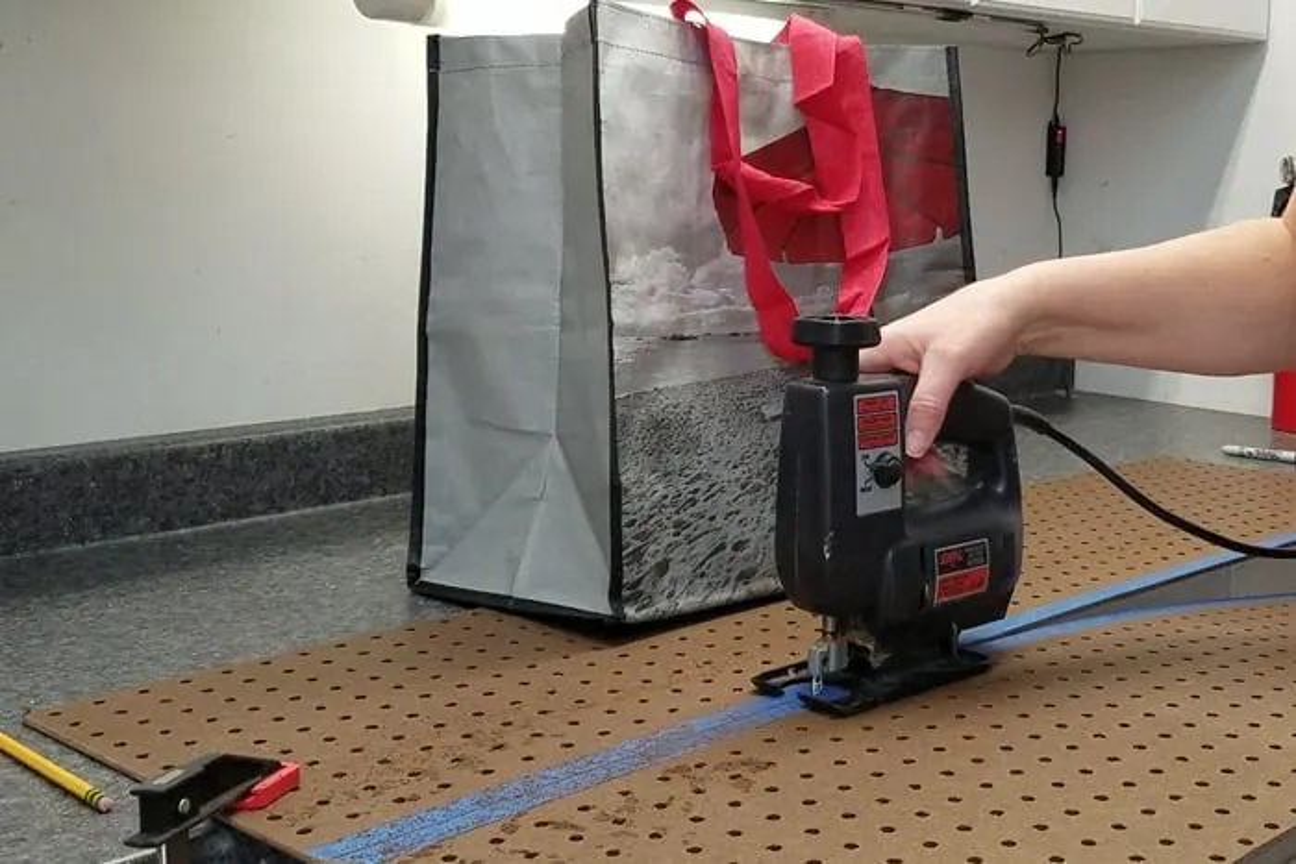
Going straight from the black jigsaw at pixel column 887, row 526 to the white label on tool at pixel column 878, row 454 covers 0.04 metres.
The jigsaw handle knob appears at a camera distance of 1.18 metres.
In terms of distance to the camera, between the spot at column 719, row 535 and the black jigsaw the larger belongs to the spot at column 719, row 535.
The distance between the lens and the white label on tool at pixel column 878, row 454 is 1.19 metres.
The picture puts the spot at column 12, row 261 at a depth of 1.51 metres.
